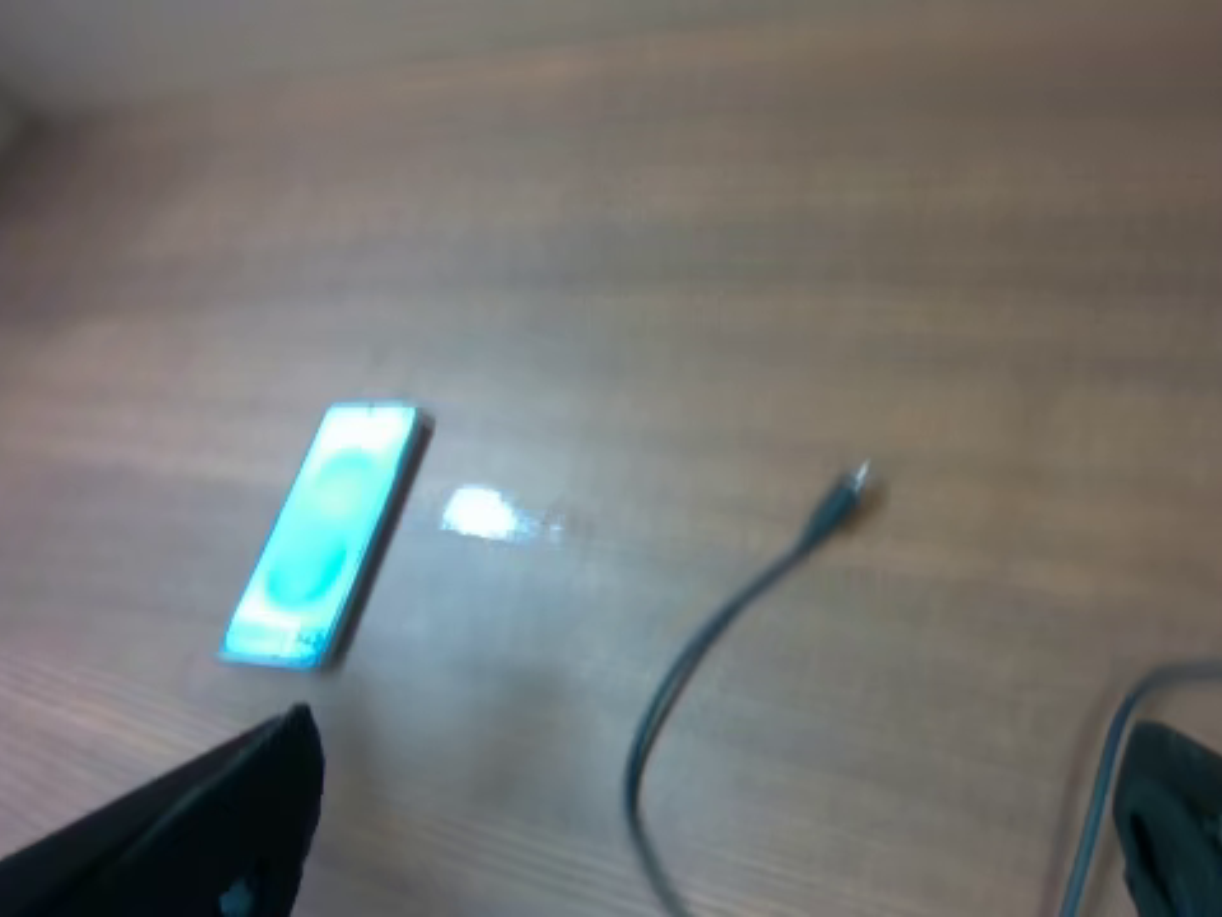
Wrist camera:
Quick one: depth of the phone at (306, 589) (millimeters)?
approx. 409 millimeters
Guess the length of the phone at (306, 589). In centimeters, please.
approx. 15 centimeters
